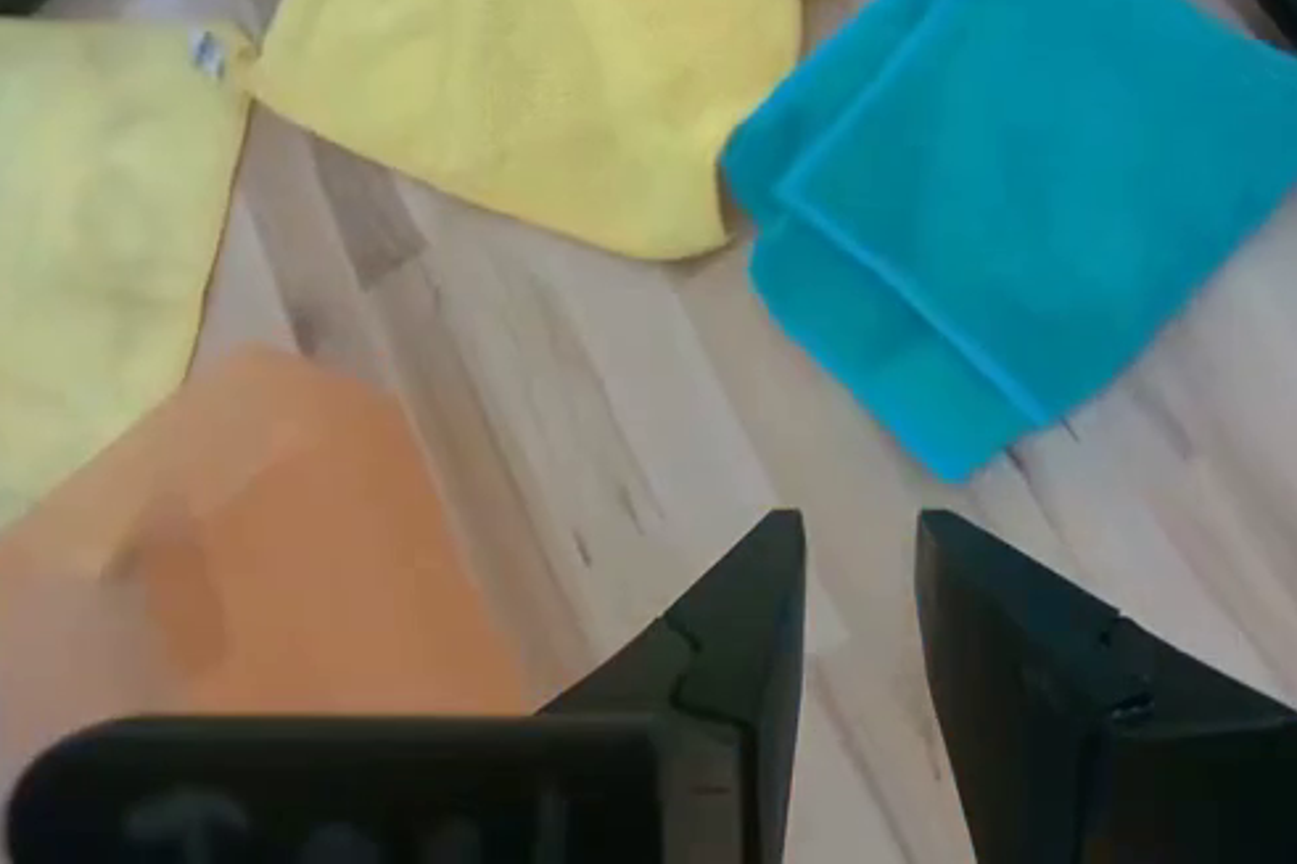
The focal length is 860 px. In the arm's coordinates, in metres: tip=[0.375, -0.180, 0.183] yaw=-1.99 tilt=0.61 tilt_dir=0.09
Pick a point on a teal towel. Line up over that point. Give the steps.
Teal towel: at (1039, 165)
Going straight down, the gripper lands at: (990, 535)
Gap right in the image ≈ 0.021 m
Gap up in the image ≈ 0.120 m
Image right, in the arm's axes = (cos(yaw), sin(yaw)) = (cos(-1.99), sin(-1.99)) = (-0.407, -0.913)
Image up, in the arm's axes = (-sin(yaw), cos(yaw)) = (0.913, -0.407)
Move = gap right × image right + gap up × image up = 0.021 × (-0.407, -0.913) + 0.120 × (0.913, -0.407) = (0.101, -0.068) m
New position = tip + move = (0.375, -0.180) + (0.101, -0.068) = (0.476, -0.248) m
Length of the move = √(0.101² + (-0.068)²) = 0.122 m
Already lined up (within 0.02 m)? 0.122 ≥ 0.02, so no
